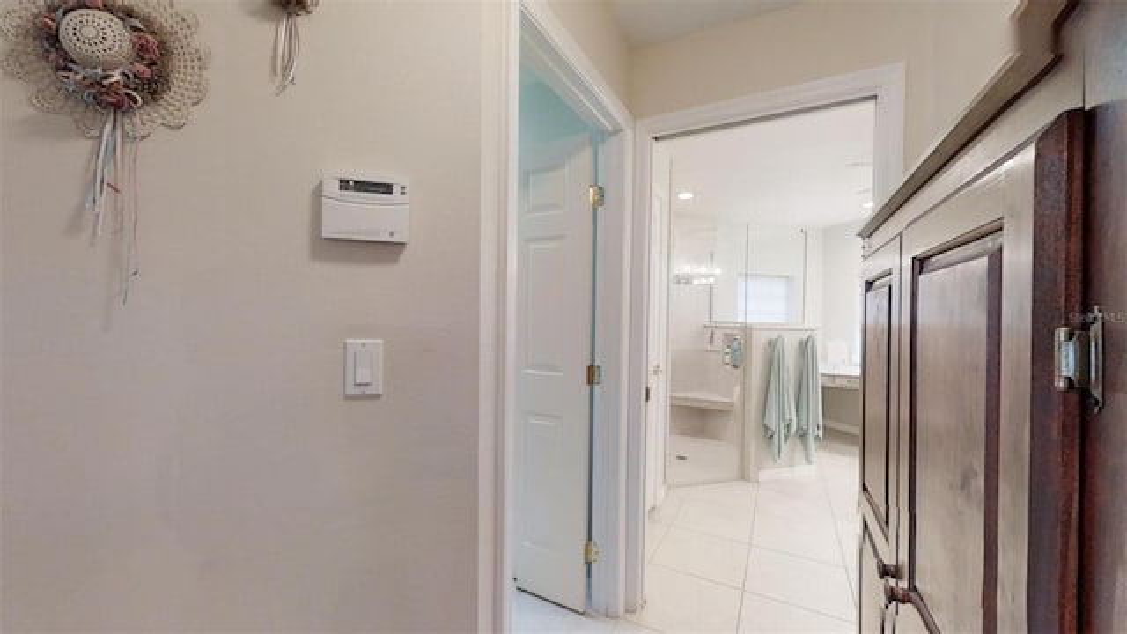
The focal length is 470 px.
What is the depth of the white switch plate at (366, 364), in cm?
97.3
